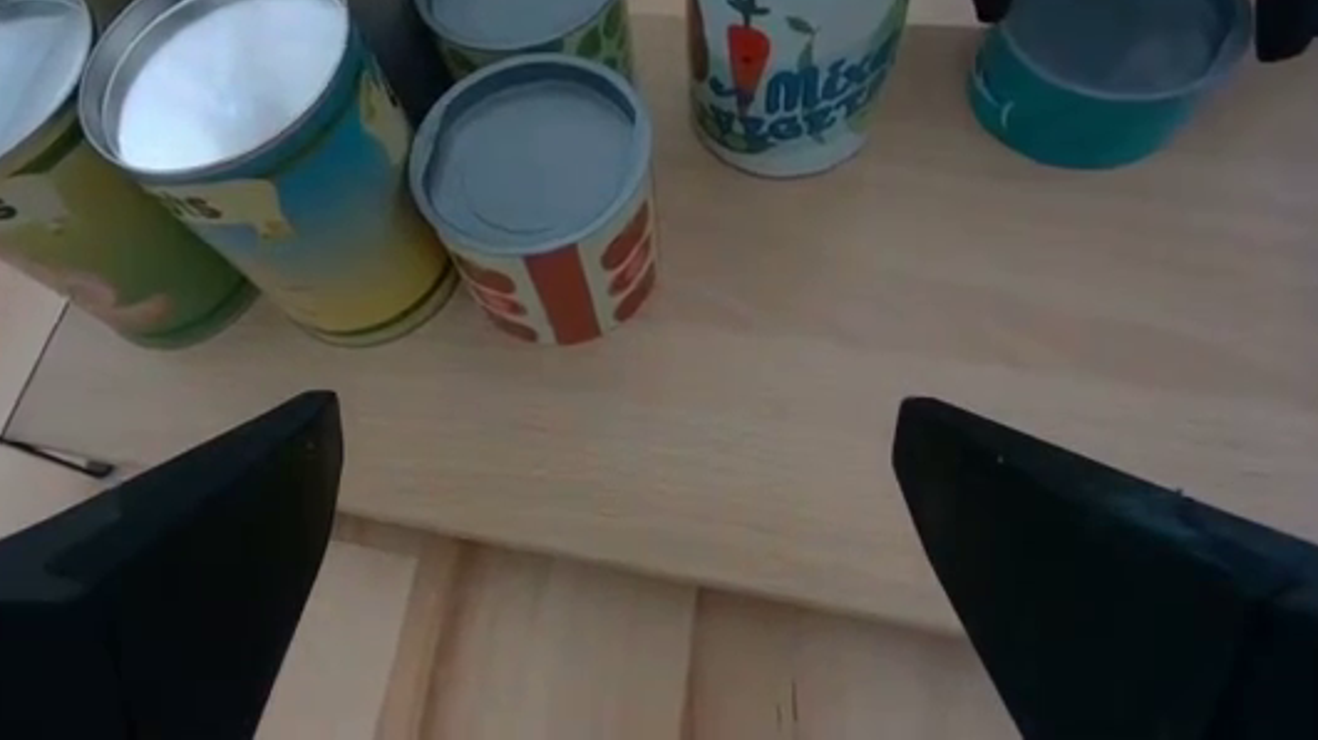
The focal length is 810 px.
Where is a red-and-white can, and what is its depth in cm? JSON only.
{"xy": [532, 199], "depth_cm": 20.9}
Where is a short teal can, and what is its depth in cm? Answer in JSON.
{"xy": [1105, 48], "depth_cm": 23.1}
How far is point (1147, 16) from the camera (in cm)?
23.2
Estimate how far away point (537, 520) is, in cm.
22.3
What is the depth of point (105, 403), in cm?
26.1
